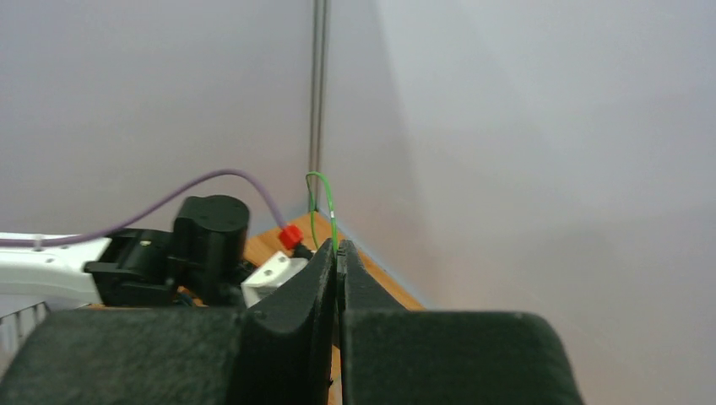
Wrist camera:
the spot at pixel (416, 74) camera distance:
0.730 m.
camera depth of the spot at pixel (248, 185):
1.013 m.
camera-nearest of the spot at pixel (666, 233) and the spot at pixel (136, 278):
The spot at pixel (136, 278).
the spot at pixel (648, 142) depth (from camera):
0.470 m.
